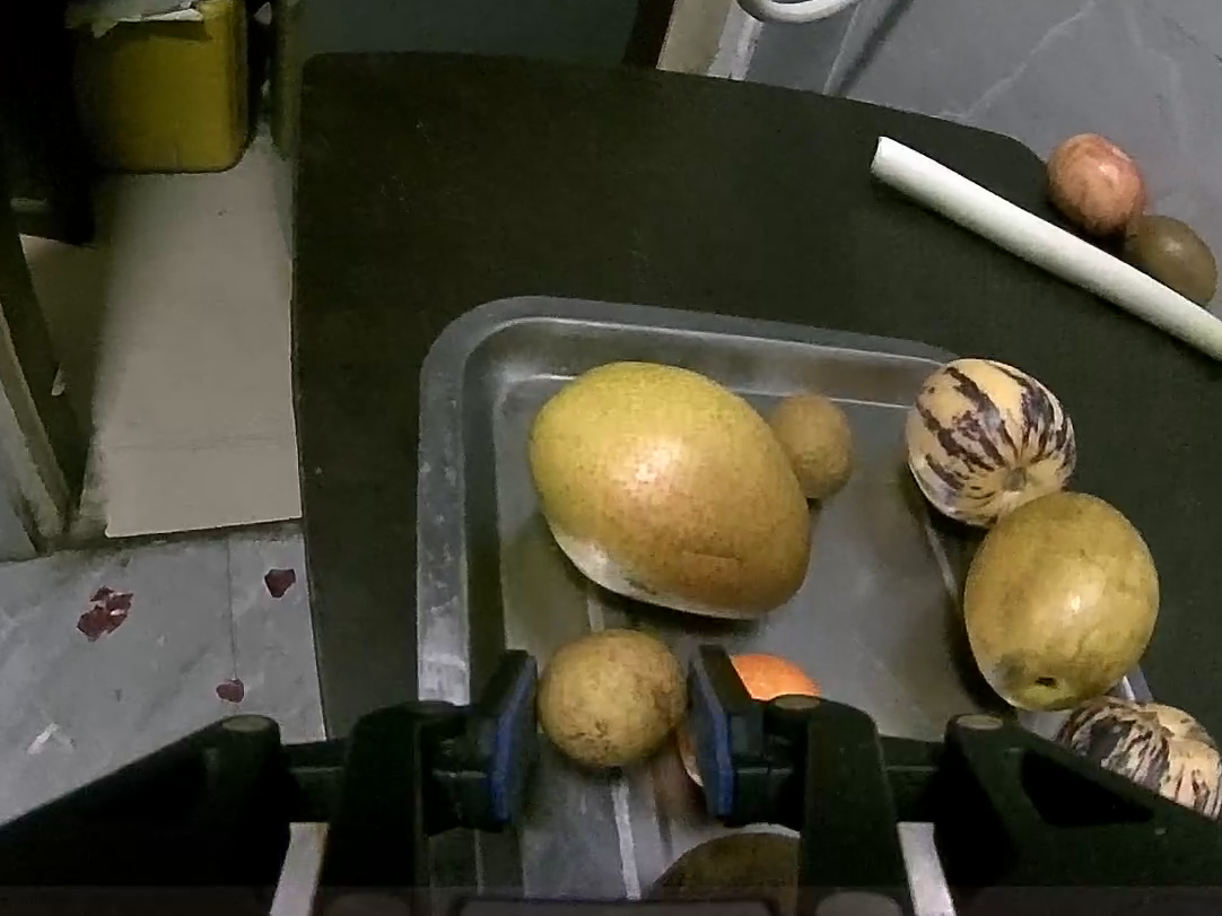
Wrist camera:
Query: What is the camera-relative position of the white tube, in centimeters, with the axes x right, y down, z forward?
Result: 22.5, -11.4, 37.9
Query: In centimeters, what is the displacement from the camera's optical center to the yellow canister? Use the axes x right, y down, z forward.
Result: -82.6, -70.9, 126.2
